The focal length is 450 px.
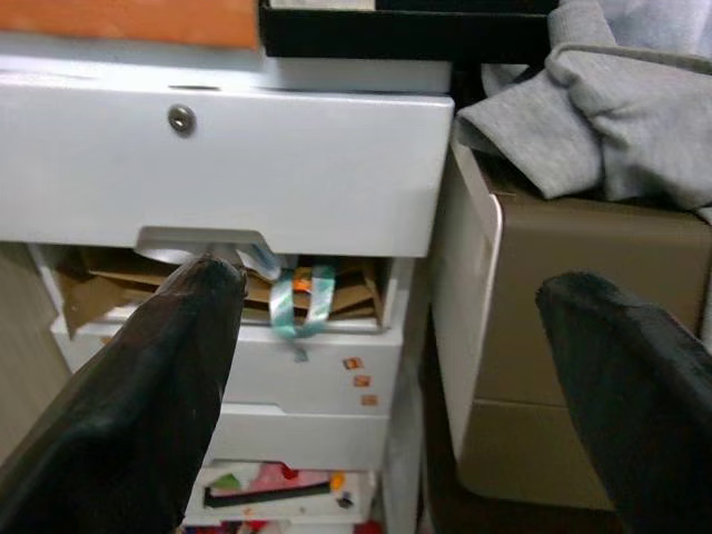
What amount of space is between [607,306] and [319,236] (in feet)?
1.122

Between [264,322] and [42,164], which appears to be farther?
[264,322]

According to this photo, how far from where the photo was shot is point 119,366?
0.061m

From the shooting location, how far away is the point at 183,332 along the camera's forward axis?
0.222ft

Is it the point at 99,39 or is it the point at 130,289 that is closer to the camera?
the point at 99,39

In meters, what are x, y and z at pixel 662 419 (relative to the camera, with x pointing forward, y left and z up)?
(0.064, -0.043, -0.022)

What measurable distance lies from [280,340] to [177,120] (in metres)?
0.270

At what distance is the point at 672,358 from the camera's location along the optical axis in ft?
0.212

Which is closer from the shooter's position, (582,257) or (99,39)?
(582,257)

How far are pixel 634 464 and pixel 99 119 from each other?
389 mm

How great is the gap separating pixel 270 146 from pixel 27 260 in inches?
12.41

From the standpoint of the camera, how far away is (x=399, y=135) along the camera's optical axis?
1.169 feet

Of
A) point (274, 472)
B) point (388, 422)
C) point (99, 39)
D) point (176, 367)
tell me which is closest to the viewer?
point (176, 367)

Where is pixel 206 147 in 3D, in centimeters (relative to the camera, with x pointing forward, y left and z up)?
(36.0, 11.7, 9.1)

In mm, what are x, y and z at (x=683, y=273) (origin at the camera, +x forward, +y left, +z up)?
(230, -166, -5)

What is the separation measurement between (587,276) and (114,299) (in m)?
0.515

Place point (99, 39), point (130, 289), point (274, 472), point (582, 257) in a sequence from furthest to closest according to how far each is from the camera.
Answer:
point (274, 472)
point (130, 289)
point (99, 39)
point (582, 257)

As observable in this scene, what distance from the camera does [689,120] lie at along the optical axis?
225 millimetres

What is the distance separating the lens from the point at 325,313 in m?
0.472

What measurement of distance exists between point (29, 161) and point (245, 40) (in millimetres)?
202

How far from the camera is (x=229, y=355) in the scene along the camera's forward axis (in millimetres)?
90

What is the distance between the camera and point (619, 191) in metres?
0.244

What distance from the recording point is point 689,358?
0.064 metres
